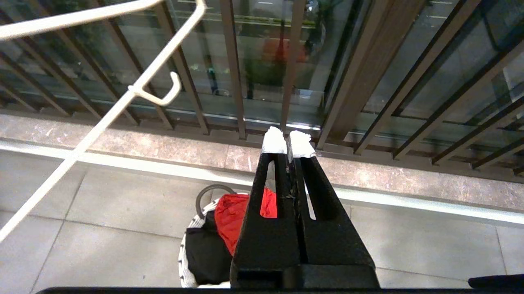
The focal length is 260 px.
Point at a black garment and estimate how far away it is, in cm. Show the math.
Position in the image: (208, 254)
Edges: (187, 258), (224, 244)
Apparent size = √((224 - 187)² + (258 - 244)²) = 40 px
Real size ≈ 11.1 cm
Distance = focal length × real size / apparent size = 260 × 11.1 / 40 = 72.2 cm
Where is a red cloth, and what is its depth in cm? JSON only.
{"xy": [231, 205], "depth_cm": 81.0}
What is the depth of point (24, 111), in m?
1.010
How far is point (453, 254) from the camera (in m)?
1.032
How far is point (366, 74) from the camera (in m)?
0.597
